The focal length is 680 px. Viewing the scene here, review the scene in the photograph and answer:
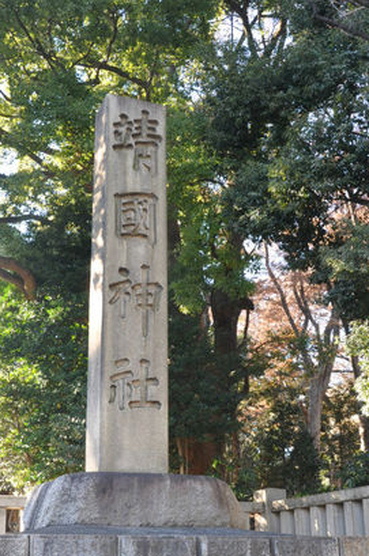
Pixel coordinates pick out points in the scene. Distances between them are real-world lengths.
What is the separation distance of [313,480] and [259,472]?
1202 millimetres

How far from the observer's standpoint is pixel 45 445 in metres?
12.5

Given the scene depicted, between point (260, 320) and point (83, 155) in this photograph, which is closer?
point (83, 155)

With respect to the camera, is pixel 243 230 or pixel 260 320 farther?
pixel 260 320

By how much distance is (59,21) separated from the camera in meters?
12.0

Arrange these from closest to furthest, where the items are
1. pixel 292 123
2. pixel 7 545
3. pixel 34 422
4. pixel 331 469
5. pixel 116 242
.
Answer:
pixel 7 545 → pixel 116 242 → pixel 292 123 → pixel 34 422 → pixel 331 469

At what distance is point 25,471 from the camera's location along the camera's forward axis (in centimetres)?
1296

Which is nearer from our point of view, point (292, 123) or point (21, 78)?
point (292, 123)

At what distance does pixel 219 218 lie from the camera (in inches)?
443

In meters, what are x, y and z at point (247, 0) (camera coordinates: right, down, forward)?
(1.26, -5.56, 14.11)

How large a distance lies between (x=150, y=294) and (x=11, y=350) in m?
8.52

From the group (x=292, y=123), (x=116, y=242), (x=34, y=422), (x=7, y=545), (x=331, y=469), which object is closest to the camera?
(x=7, y=545)

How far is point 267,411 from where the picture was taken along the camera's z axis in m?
15.7

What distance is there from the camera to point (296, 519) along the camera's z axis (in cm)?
888

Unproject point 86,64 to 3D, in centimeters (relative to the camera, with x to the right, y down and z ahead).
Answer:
(-188, -409, 1342)

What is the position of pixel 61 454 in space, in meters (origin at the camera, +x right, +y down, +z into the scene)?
(-2.11, 3.05, 11.64)

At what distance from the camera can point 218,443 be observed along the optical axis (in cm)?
1302

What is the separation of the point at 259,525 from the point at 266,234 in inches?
166

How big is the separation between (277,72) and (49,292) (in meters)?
5.96

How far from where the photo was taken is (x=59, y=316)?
12.9 meters

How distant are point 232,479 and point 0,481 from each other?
5085mm

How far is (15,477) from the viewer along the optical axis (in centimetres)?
1350

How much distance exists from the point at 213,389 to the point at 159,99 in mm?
5838
